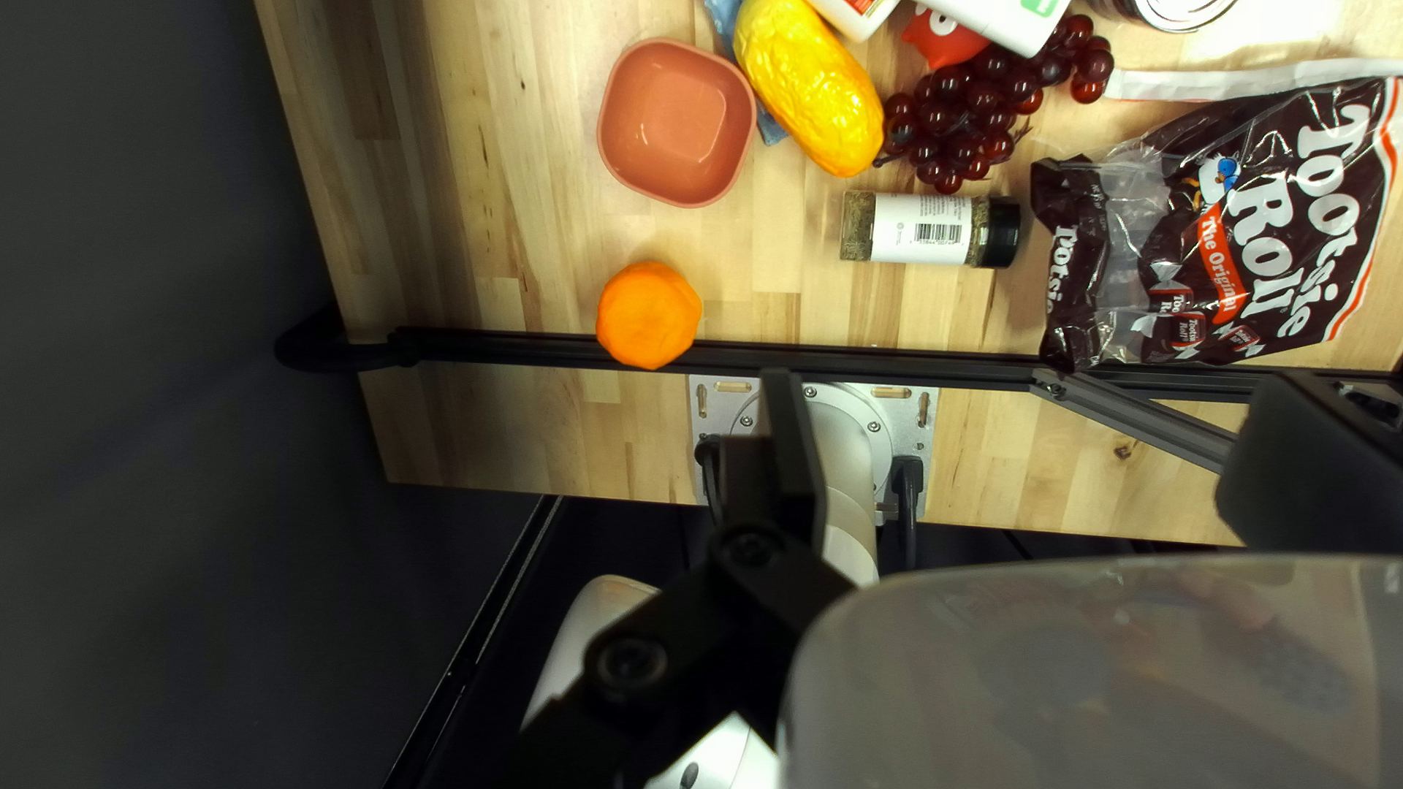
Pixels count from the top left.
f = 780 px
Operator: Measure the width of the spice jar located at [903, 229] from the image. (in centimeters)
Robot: 4.1
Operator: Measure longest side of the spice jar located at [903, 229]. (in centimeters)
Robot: 10.6
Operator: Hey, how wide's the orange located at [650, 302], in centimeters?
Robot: 6.8
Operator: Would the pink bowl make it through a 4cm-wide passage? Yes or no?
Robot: No
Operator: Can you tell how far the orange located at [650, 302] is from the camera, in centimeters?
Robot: 51.6
